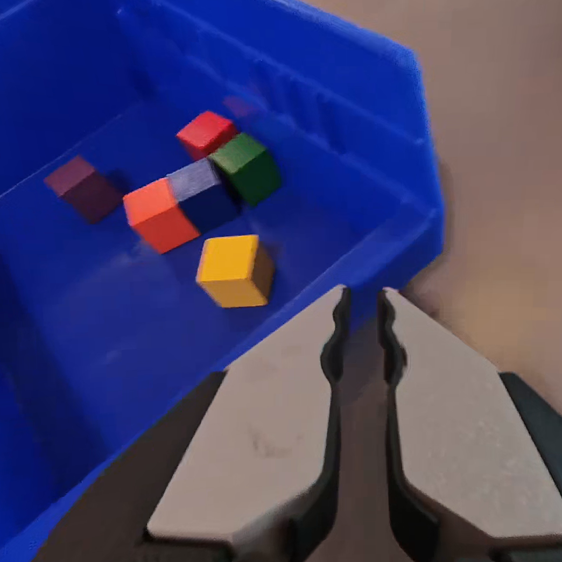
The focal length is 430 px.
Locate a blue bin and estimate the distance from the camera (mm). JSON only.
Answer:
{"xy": [408, 82], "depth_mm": 134}

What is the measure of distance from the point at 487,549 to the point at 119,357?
0.22 m

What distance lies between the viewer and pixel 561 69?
0.25m

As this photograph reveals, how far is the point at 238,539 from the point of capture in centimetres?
6.2

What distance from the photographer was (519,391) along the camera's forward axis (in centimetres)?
8.0

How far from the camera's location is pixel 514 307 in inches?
7.06

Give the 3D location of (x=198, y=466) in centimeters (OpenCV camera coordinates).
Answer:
(-1.3, 3.2, 7.5)

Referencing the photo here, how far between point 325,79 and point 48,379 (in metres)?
0.20

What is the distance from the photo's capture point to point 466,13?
1.018 feet

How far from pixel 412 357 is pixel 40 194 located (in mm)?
321

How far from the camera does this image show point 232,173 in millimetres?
248

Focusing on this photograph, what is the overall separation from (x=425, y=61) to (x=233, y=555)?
31.7 cm

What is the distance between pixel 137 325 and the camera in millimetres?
248

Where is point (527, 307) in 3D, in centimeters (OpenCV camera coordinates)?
(11.1, 1.2, 17.7)

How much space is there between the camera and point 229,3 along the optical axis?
0.20m
